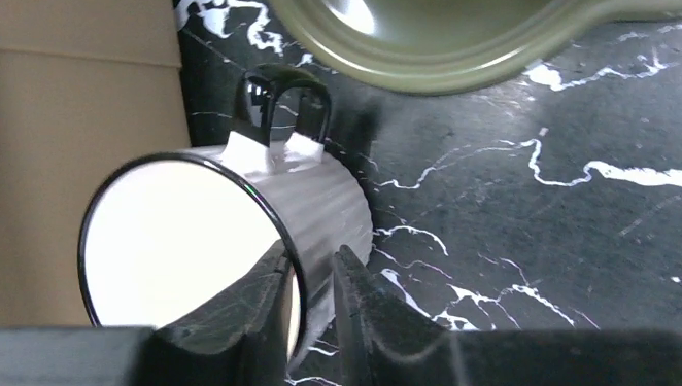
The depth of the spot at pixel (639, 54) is 16.4 cm.
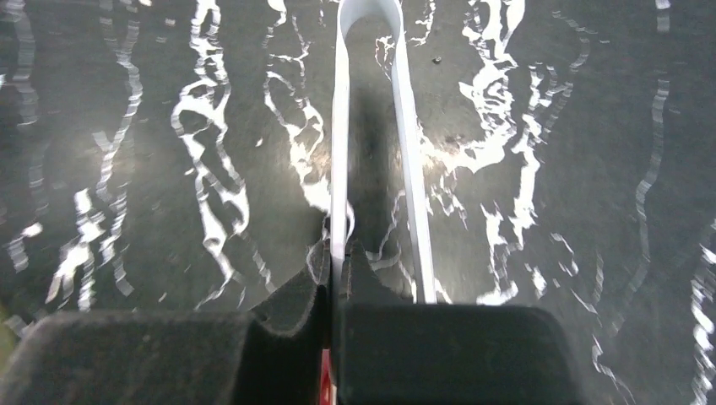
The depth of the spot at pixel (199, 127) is 18.3 cm.
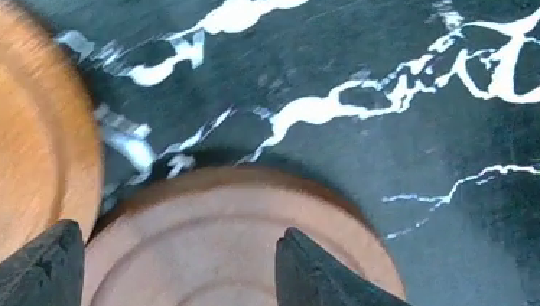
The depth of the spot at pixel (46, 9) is 15.3 cm.
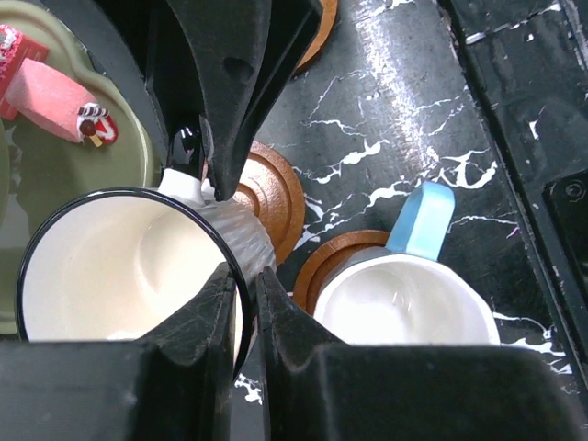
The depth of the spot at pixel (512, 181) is 29.5 cm.
